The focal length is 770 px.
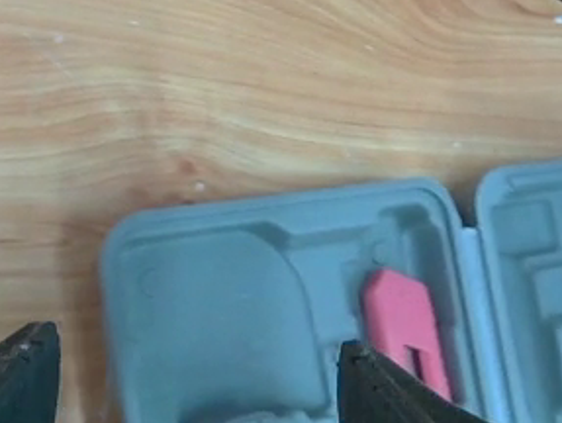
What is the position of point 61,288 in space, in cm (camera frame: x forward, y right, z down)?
(22.2, -6.5, 2.3)

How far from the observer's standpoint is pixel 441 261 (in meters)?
0.261

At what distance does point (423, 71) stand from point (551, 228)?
0.247ft

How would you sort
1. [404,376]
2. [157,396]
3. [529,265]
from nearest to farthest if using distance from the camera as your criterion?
[404,376], [157,396], [529,265]

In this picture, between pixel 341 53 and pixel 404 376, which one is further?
pixel 341 53

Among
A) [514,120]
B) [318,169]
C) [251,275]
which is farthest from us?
[514,120]

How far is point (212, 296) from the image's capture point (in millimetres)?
237

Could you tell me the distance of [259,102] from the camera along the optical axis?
26.2 cm

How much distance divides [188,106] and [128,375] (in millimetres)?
92

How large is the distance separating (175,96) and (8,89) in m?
0.053

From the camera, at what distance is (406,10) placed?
295mm

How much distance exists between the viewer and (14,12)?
229 mm

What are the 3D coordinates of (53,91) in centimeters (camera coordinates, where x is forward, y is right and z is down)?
(23.1, -7.0, -3.7)

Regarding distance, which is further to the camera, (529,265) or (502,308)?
(529,265)

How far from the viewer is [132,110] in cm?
24.1

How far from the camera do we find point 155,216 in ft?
0.705

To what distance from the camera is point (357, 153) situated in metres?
0.276

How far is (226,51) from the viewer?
259 mm

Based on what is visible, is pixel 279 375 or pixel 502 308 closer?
pixel 279 375

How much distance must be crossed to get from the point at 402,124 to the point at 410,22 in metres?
0.040

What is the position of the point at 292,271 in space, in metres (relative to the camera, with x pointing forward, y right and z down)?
(0.250, 0.003, 0.020)

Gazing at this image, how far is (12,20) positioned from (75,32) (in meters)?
0.019

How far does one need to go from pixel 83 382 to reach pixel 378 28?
0.165m
